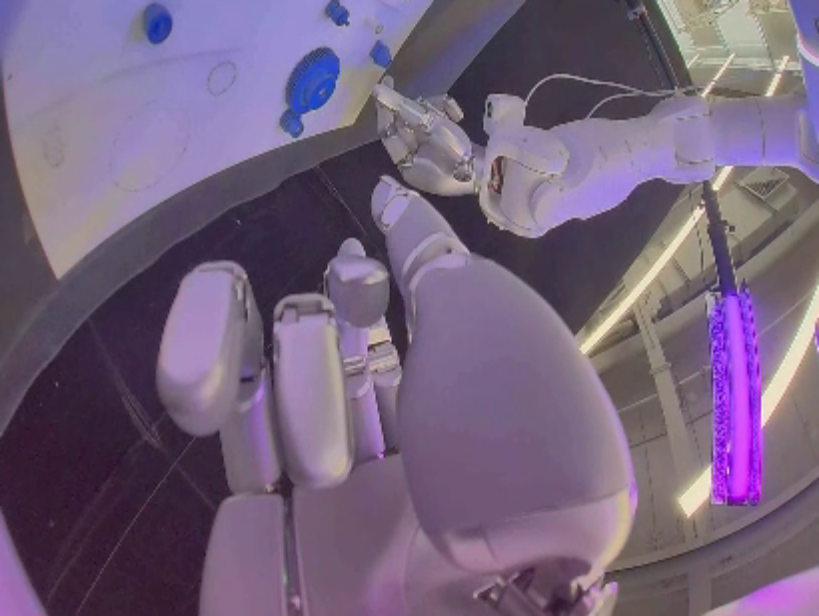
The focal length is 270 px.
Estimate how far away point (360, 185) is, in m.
0.93
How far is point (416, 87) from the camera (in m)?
0.51
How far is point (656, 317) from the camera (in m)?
2.58
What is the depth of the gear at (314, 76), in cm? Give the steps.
Real span ≈ 5.8 cm
Opposite edges: (300, 114), (326, 49)
Span in the image = sqrt((326 - 300)^2 + (114 - 49)^2) = 70 px
Depth = focal length * real span / span in the image = 270 * 5.8 / 70 = 22.4 cm
